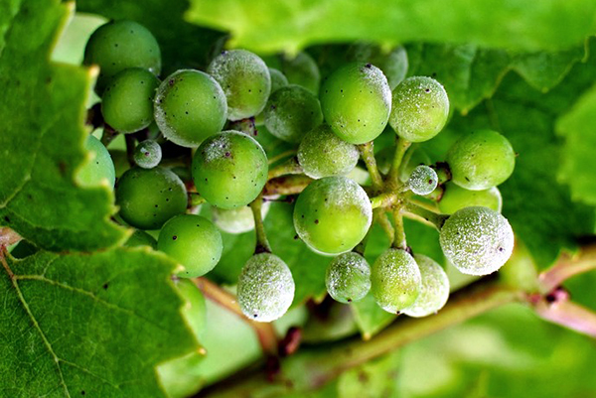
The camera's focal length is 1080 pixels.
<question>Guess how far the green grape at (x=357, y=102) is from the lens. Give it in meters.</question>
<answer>Around 0.171 meters.</answer>
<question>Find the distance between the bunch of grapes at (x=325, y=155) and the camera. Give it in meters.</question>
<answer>Around 0.176 meters.</answer>
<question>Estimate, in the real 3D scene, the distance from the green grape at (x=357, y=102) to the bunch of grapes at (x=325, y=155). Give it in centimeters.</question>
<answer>Around 1.1 centimeters.</answer>
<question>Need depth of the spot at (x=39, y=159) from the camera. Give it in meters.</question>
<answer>Around 0.167 meters.</answer>
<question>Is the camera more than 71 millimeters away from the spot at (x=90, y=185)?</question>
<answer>Yes.</answer>
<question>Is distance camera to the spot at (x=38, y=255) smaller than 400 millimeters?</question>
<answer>Yes.</answer>
